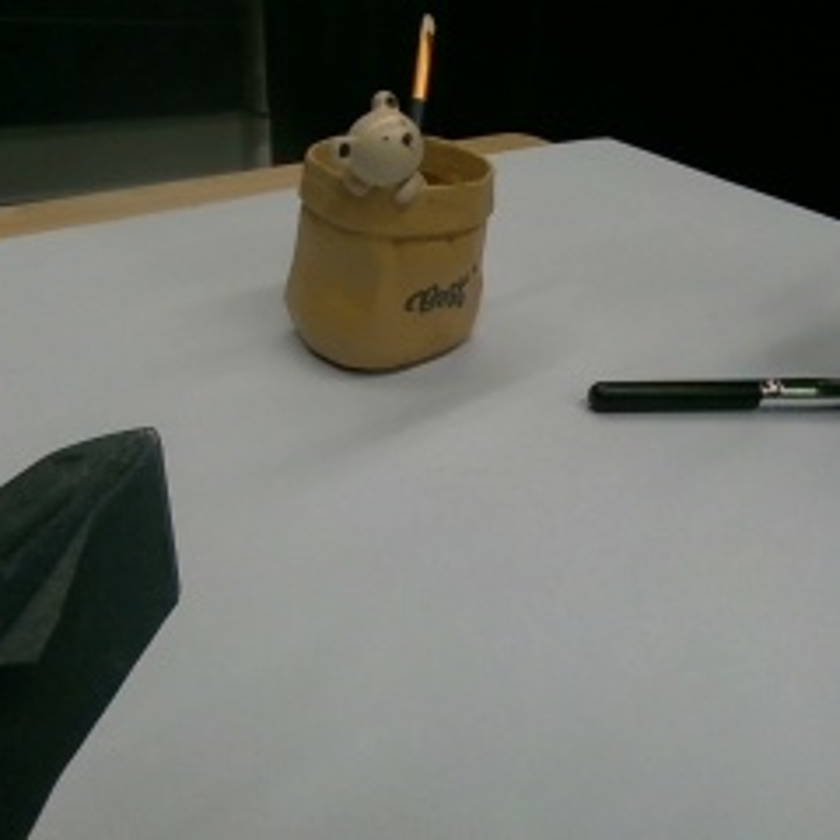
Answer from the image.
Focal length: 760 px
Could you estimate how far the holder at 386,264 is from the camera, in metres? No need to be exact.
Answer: About 0.29 metres.
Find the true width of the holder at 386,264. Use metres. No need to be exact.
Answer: About 0.08 metres.
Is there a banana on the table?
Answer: No, there is no banana on the table.
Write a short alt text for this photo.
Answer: A sack-shaped pot with a little animal figure on its rim stands on a white tabletop near a dark pen-like object.
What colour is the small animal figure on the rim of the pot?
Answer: Cream or off-white
